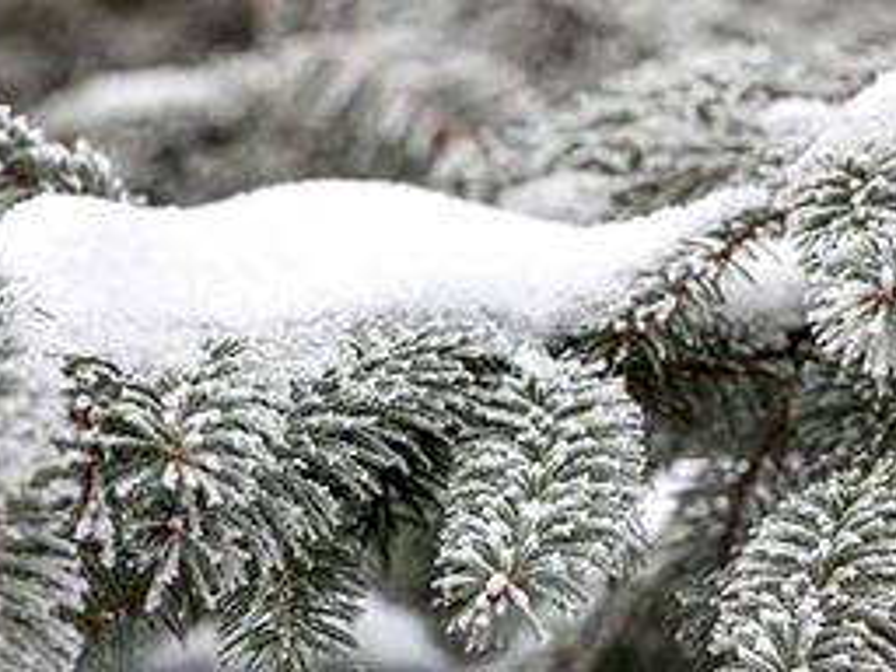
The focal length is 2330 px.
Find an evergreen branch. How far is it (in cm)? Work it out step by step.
Pixel: (540, 498)
Edges: (481, 645), (596, 369)
Span in the image = √((596 - 481)² + (645 - 369)²) = 299 px
Physical span ≈ 10.8 cm
Depth = focal length × physical span / span in the image = 2330 × 10.8 / 299 = 84.2 cm
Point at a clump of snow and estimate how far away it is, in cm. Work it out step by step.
Pixel: (323, 267)
Edges: (15, 274), (792, 274)
Span in the image = 792 - 15 = 777 px
Physical span ≈ 31.5 cm
Depth = focal length × physical span / span in the image = 2330 × 31.5 / 777 = 94.5 cm
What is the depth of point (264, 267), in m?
0.94
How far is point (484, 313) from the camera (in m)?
0.95
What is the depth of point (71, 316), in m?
0.88
